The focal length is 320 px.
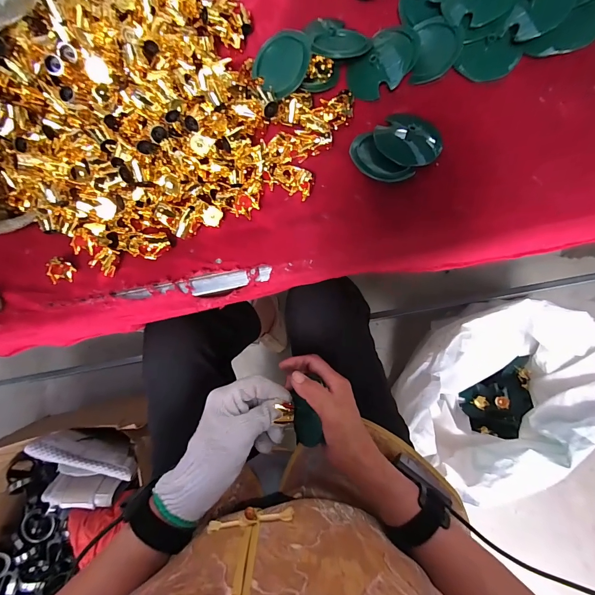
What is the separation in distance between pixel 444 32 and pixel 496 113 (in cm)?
10.7

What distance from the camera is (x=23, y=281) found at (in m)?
0.427

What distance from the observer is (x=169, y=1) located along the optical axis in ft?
1.411

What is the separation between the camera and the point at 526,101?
367 mm

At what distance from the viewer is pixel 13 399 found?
119.9 cm

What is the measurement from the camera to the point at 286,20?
0.450m

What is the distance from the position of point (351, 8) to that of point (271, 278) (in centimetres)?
38.0

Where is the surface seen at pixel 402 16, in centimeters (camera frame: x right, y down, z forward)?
(13.0, -34.9, 40.4)

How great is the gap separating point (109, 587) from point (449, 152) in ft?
1.772

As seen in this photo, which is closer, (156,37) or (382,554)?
(382,554)

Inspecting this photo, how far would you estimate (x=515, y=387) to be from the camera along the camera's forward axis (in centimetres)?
77.3

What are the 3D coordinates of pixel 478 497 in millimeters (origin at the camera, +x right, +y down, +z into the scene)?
(331, 366, 588)

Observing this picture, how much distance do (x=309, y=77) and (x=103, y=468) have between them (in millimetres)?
806

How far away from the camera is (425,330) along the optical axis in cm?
90.7

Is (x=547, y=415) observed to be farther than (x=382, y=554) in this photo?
Yes

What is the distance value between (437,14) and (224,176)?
0.314 meters

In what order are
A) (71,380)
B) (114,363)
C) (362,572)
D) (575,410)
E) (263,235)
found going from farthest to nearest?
(71,380), (114,363), (575,410), (263,235), (362,572)

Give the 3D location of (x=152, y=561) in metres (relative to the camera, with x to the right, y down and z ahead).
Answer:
(-0.135, 0.246, 0.301)

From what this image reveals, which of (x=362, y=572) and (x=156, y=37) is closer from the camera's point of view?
(x=362, y=572)

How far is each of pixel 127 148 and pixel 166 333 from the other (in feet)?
0.843

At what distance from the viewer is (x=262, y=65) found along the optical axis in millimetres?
390

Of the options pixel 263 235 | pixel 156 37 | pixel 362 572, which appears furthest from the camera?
pixel 156 37

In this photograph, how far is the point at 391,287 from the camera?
114.9 centimetres
